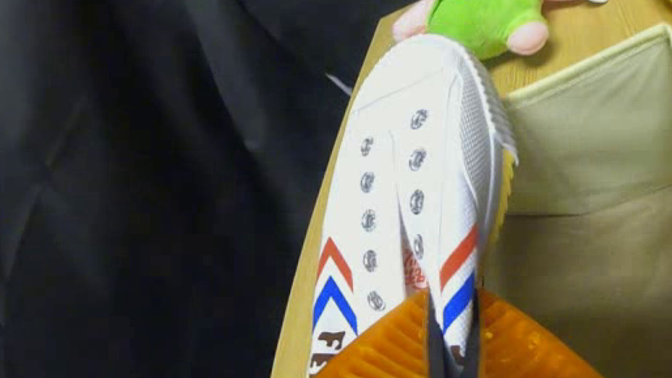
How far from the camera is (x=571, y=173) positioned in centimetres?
24.2

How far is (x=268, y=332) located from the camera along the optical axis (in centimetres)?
83.4

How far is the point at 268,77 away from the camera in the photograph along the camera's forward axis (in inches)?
36.80

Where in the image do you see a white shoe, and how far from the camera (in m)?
[416,177], 0.147 m

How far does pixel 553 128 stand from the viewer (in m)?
0.208

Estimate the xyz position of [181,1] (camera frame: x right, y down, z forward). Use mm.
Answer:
(-356, -422, 794)

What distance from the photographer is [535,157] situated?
235mm

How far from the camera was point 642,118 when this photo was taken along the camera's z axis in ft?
0.604

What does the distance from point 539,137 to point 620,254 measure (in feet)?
0.410

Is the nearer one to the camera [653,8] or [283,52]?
[653,8]

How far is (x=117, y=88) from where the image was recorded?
0.698 m

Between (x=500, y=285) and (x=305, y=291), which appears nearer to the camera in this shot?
(x=500, y=285)

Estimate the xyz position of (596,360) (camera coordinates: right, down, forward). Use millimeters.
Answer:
(159, 142, 229)

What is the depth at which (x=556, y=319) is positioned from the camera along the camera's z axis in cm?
26.6

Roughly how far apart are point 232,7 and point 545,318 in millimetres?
885

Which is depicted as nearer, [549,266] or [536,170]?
[536,170]

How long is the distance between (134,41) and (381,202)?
0.783 metres

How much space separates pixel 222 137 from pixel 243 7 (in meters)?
0.335
